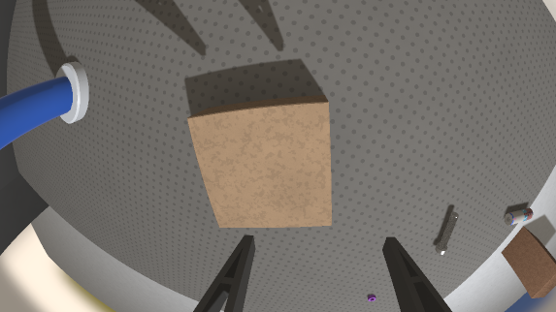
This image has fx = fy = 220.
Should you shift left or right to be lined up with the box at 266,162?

left

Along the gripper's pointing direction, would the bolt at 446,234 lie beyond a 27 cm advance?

no

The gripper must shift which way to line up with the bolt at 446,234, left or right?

right

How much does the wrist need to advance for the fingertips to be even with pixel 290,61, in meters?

0.129 m

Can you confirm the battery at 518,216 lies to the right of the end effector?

yes

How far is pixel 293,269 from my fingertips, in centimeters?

22.9 cm

